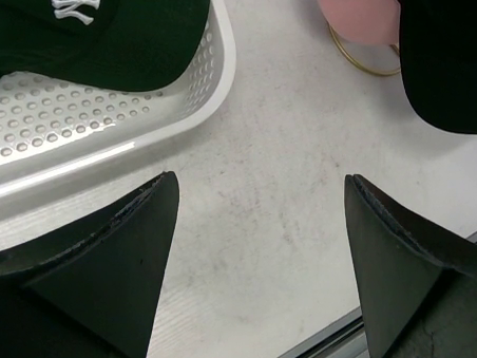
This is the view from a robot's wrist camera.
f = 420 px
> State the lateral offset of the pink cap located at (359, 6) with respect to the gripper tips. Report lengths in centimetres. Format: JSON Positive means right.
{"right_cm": 8.6}
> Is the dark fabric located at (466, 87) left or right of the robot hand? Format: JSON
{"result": "right"}
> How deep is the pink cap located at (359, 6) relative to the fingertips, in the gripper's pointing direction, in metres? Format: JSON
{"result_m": 0.289}
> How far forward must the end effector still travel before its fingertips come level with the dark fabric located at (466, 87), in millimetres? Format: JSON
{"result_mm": 218}
